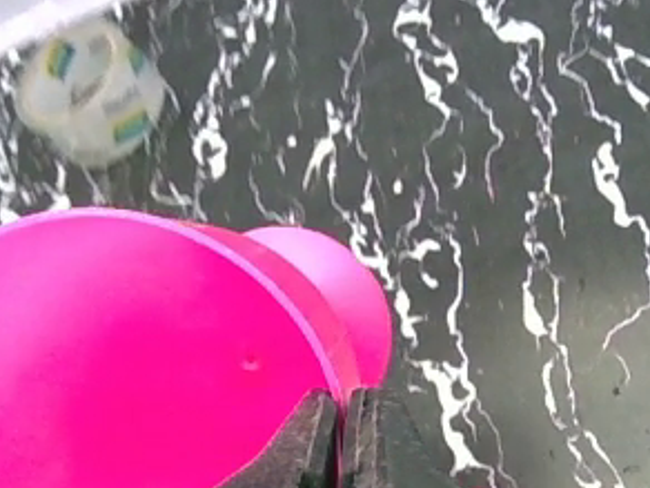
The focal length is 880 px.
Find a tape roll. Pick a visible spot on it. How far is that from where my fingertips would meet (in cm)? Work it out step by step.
Where the fingertips would meet: at (345, 406), depth ~ 14.9 cm
Tape roll: at (116, 103), depth ~ 59.7 cm
Forward = object depth - fingertip depth = 59.7 - 14.9 = 44.8 cm
Right of the fingertips ~ -18.1 cm
Down from the fingertips ~ -15.6 cm
Straight-line distance = sqrt(forward**2 + right**2 + down**2) = sqrt(44.8**2 + (-18.1)**2 + (-15.6)**2) = 50.8 cm
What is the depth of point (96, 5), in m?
0.709
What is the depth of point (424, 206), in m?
0.508
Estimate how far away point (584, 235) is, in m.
0.462
